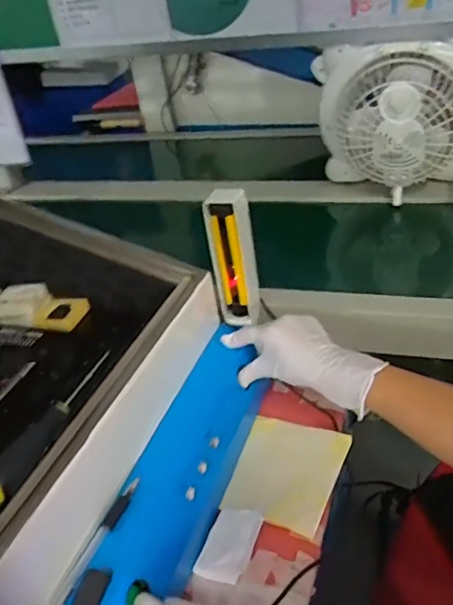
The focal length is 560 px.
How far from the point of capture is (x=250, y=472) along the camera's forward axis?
590 millimetres

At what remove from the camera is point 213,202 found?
1.961 ft

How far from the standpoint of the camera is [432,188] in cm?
87.3

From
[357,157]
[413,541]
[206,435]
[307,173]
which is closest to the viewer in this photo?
[206,435]

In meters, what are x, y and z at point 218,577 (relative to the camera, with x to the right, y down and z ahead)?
(-0.006, 0.238, 0.487)

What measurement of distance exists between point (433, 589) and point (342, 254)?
1.751 ft

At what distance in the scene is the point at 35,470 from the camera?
44.9 cm

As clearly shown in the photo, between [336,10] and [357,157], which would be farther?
[357,157]

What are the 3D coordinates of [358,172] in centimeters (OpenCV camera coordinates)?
(21.3, -21.0, 88.4)

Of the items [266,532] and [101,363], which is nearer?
[266,532]

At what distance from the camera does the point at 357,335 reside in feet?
2.176

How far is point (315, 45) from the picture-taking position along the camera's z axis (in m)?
0.859

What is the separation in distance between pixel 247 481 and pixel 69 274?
0.317 meters

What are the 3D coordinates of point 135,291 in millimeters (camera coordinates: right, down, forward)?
(-107, -13, 657)

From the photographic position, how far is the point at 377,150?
0.830 metres

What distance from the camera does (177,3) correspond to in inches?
33.81

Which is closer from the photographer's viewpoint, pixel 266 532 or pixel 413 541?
pixel 266 532

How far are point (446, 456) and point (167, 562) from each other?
0.254 m

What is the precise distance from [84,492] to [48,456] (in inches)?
1.63

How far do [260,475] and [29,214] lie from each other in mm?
407

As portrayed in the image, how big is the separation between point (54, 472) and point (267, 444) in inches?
9.60

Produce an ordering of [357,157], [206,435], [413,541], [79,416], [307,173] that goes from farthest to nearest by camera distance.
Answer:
[307,173]
[357,157]
[413,541]
[206,435]
[79,416]

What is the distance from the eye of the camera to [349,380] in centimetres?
53.3
